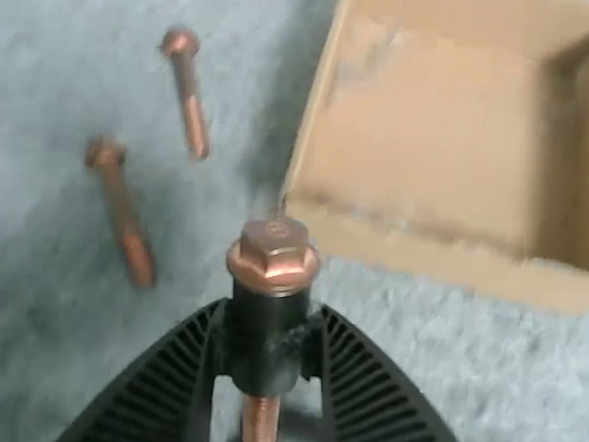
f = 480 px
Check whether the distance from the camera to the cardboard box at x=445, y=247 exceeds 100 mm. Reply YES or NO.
YES
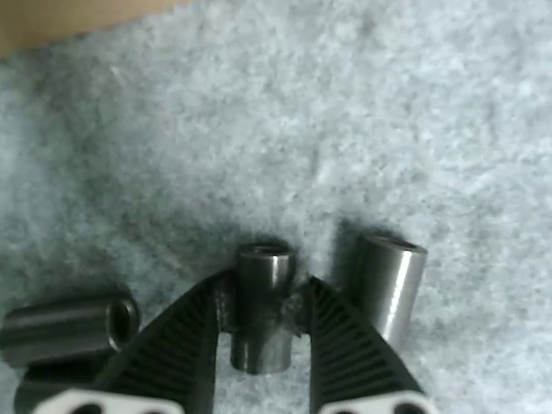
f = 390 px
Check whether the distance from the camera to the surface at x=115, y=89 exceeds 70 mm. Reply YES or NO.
YES
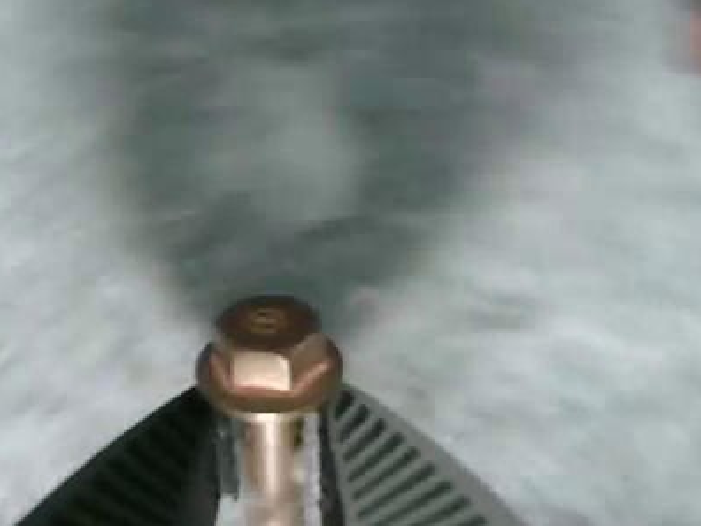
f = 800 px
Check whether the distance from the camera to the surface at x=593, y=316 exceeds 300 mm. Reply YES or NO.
NO
